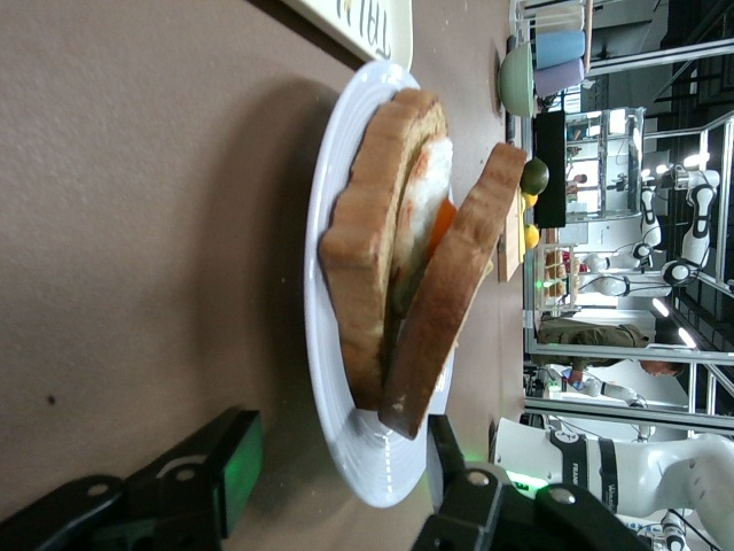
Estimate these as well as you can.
How far away from the viewer does point (372, 108) sit? A rough figure will do. Don't use digits.
nineteen centimetres

Guess how far point (419, 367) is from the lens. A rough figure will do. Don't use digits.
seventeen centimetres

Estimate the distance between the camera and point (288, 94). A rough figure will do. Don't use digits.
nineteen centimetres

Distance of point (453, 241) relative to point (419, 367)? A rough figure will do. Don't use digits.
five centimetres

Checking: how far is point (357, 108) from point (372, 108)? A rough figure will do. Don't use digits.
two centimetres

